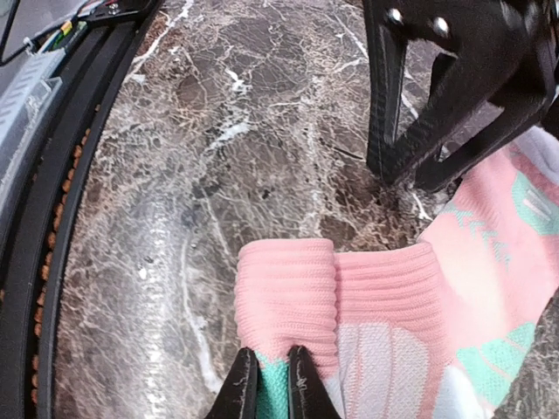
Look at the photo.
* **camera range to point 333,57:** 0.209 metres
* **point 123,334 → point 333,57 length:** 0.227 metres
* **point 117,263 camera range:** 0.121 metres
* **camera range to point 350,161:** 0.156 metres
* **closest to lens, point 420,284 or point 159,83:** point 420,284
